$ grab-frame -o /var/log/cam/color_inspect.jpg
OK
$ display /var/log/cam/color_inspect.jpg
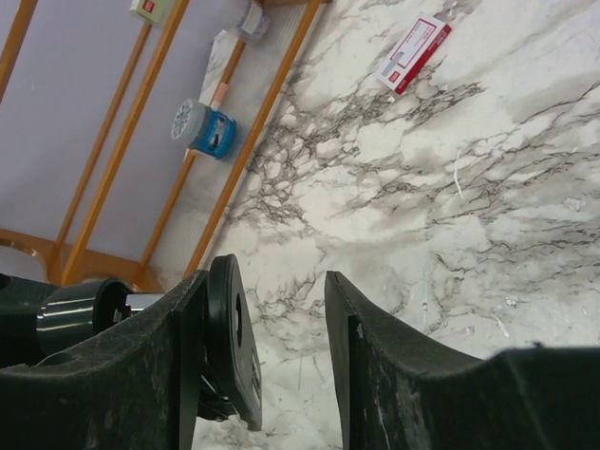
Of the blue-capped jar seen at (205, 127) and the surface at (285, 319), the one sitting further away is the blue-capped jar seen at (205, 127).
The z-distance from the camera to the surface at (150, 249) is 690 millimetres.
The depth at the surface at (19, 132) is 611 millimetres.
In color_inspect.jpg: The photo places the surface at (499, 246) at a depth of 277 millimetres.
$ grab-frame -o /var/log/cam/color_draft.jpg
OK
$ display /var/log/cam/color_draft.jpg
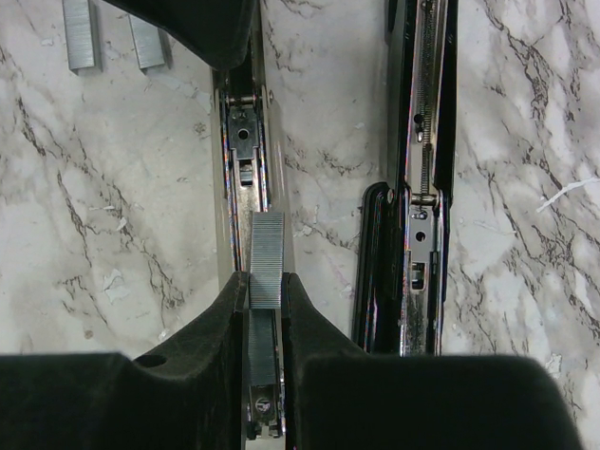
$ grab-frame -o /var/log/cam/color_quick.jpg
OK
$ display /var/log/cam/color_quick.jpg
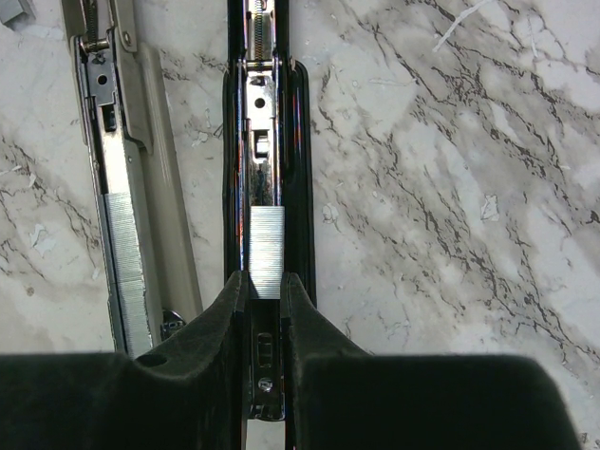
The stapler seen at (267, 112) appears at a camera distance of 167 millimetres.
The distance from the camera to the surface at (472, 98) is 180 millimetres.
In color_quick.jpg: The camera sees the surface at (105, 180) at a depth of 162 millimetres.
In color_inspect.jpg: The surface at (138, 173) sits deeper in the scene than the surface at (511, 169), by 406 millimetres.
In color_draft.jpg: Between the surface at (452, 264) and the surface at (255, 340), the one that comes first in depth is the surface at (255, 340).
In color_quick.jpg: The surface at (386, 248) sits 183 millimetres from the camera.
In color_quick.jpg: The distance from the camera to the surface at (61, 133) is 191 millimetres.
